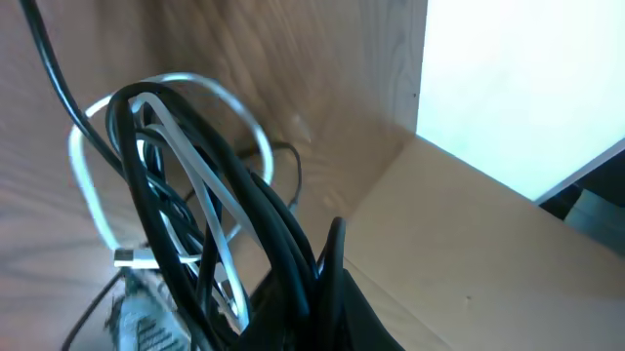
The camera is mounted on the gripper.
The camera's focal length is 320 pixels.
The scene depth at pixel (456, 209) is 86 cm.
The range offset of pixel (338, 176) beyond pixel (598, 49) is 25 cm.
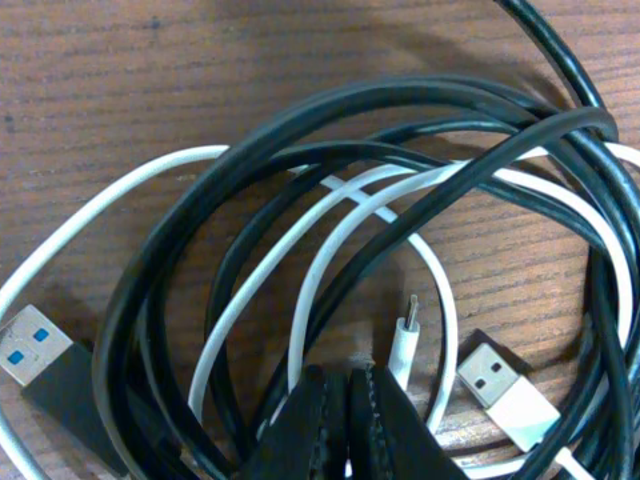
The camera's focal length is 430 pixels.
The scene depth at pixel (92, 94) is 10 cm.
